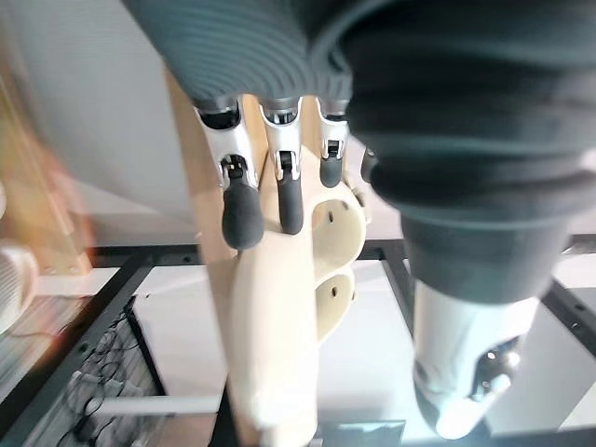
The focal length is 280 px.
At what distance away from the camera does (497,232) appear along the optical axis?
5.0 centimetres

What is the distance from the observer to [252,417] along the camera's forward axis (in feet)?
0.383

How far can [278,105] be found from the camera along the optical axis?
8.9 centimetres

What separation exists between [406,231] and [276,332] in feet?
0.232

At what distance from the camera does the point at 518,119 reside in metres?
0.041

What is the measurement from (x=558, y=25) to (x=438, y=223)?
0.104ft

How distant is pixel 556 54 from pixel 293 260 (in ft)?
0.312

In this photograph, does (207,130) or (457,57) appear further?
(207,130)

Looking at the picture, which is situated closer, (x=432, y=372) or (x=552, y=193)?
(x=552, y=193)

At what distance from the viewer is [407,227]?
6.2 centimetres

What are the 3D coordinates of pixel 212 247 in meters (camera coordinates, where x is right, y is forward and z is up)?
(-0.034, 0.103, -0.006)

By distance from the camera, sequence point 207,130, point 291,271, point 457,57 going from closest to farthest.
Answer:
point 457,57
point 207,130
point 291,271

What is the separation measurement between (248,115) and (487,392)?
133 millimetres

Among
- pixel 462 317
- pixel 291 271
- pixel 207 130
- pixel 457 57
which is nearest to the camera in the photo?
pixel 457 57

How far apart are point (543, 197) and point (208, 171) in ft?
0.304

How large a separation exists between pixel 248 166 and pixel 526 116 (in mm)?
77

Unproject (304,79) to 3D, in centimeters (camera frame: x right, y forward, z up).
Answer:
(0.0, 6.4, 3.5)

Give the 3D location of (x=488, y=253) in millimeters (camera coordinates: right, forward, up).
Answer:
(34, 53, -4)

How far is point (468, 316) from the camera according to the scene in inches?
2.42

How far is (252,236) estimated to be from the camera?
0.313ft

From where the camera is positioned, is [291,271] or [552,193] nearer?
[552,193]

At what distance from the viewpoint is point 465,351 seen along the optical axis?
67mm

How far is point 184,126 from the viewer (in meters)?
0.094
